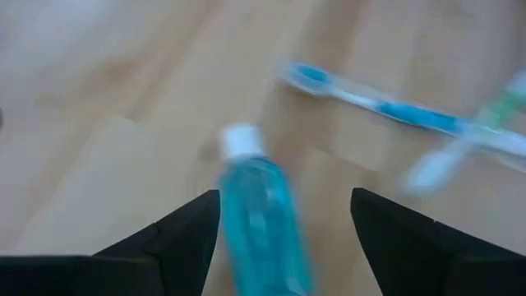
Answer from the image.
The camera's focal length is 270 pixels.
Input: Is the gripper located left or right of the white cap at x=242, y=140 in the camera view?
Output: Right.
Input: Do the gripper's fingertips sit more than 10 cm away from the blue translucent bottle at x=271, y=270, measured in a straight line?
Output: No.
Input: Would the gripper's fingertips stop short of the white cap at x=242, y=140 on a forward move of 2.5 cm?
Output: Yes.
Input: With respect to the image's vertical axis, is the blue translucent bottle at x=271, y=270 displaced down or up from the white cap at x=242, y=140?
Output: Down.
